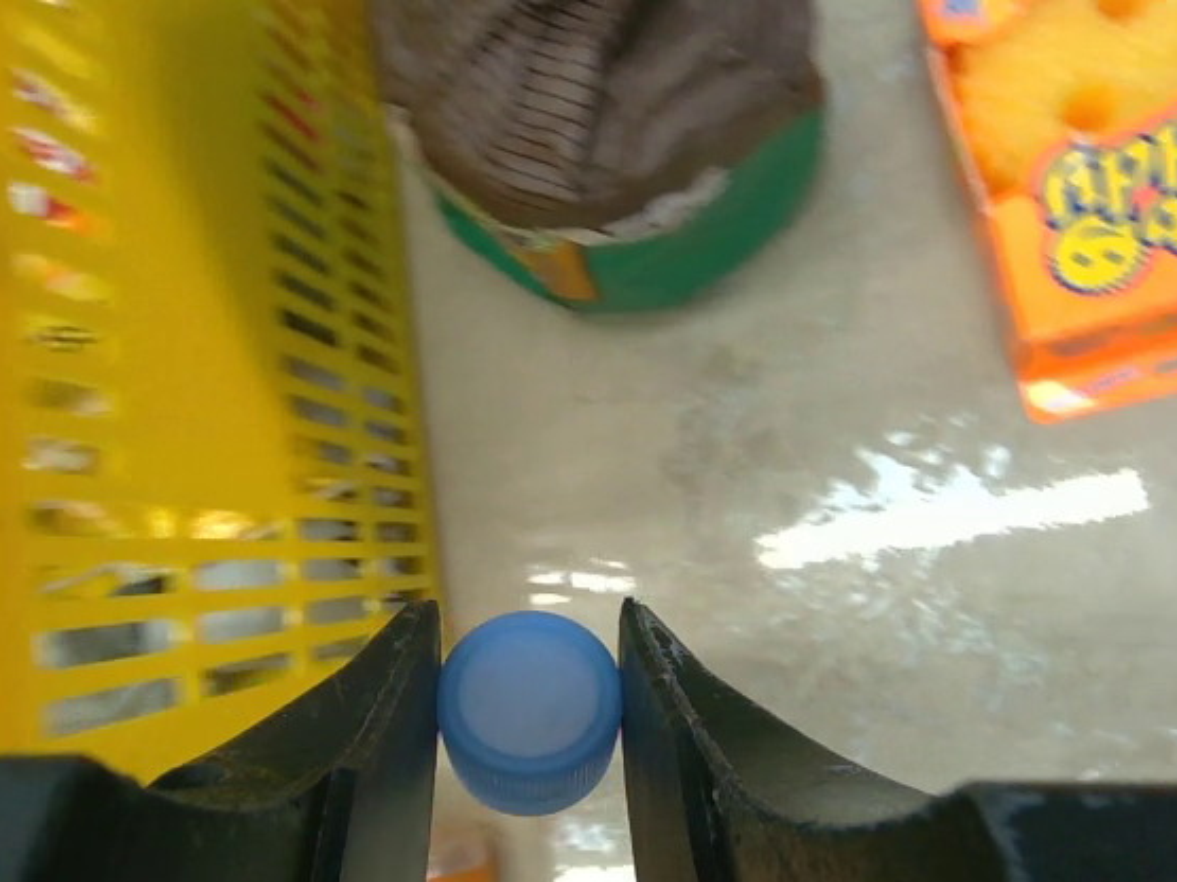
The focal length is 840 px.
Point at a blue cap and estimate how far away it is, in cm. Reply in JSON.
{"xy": [529, 694], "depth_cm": 12.9}
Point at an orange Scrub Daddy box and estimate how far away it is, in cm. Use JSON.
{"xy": [1069, 96], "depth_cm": 25.5}
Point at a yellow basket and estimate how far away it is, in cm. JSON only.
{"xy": [147, 509], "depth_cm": 21.7}
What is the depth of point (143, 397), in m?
0.222
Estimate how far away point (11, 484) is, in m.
0.172
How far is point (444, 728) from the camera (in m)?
0.129
